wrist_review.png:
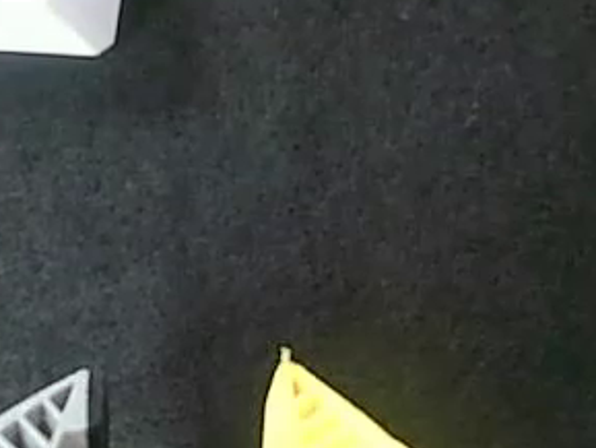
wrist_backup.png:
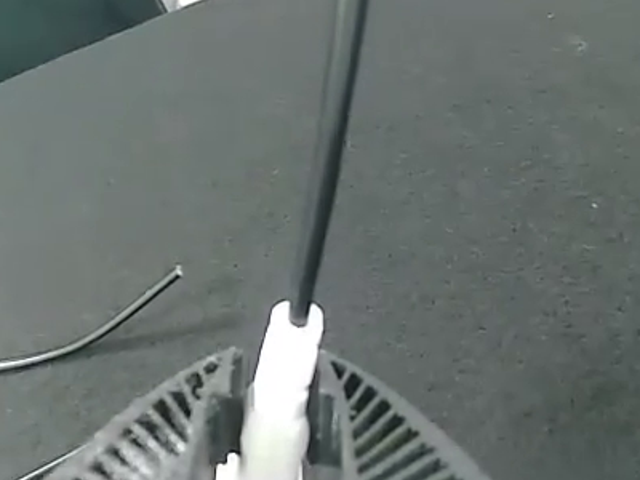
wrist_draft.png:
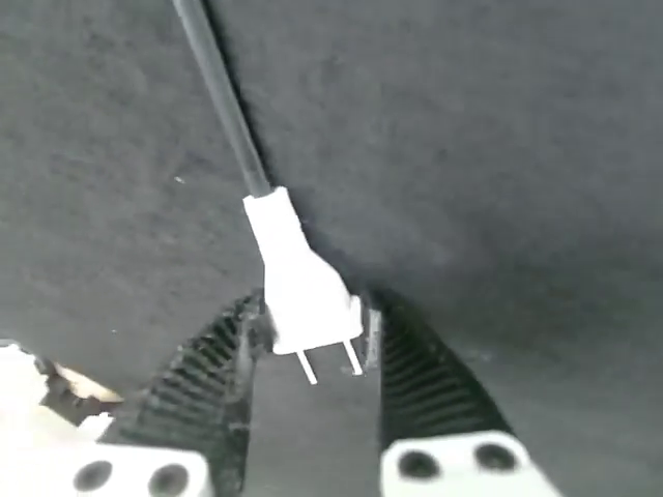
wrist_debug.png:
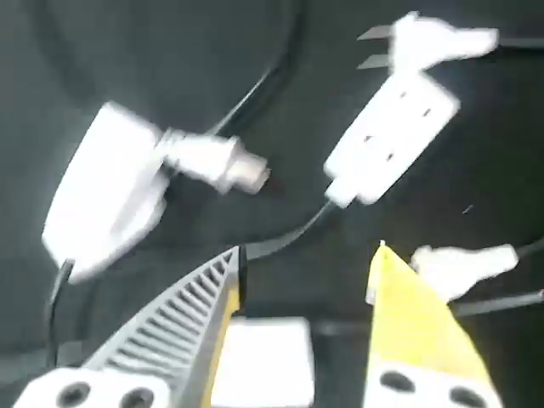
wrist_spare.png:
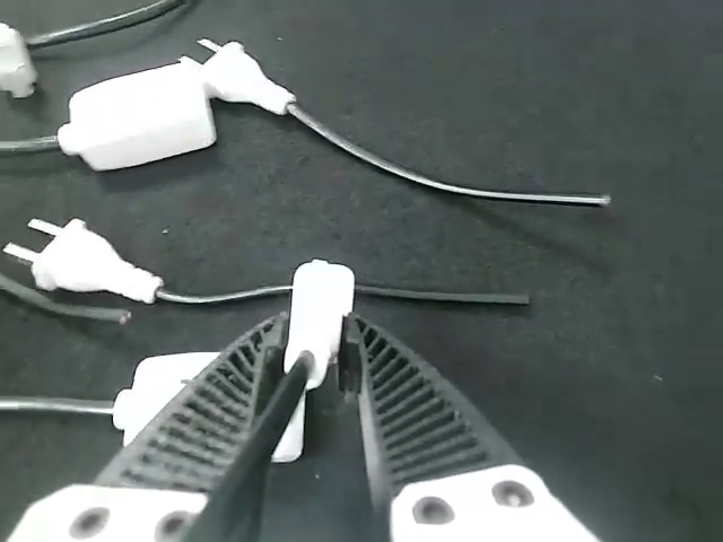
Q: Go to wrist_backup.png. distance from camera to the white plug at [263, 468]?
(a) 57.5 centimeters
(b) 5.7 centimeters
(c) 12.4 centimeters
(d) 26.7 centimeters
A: (c) 12.4 centimeters
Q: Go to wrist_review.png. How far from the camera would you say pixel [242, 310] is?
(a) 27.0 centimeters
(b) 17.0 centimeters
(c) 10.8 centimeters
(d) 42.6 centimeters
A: (b) 17.0 centimeters
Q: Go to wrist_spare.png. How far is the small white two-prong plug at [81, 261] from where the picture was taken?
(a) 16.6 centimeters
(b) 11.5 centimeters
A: (a) 16.6 centimeters
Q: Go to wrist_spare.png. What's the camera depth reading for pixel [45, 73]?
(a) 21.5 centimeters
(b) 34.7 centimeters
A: (a) 21.5 centimeters
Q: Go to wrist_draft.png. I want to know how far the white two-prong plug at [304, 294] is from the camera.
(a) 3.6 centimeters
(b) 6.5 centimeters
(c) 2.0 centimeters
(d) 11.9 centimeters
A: (d) 11.9 centimeters
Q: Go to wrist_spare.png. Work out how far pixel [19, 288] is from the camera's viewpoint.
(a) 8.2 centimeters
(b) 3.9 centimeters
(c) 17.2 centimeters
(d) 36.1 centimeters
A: (c) 17.2 centimeters
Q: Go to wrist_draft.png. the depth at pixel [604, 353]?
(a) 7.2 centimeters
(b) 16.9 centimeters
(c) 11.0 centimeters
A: (c) 11.0 centimeters
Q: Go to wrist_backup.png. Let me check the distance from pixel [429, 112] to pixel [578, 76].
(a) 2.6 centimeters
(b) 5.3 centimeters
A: (b) 5.3 centimeters
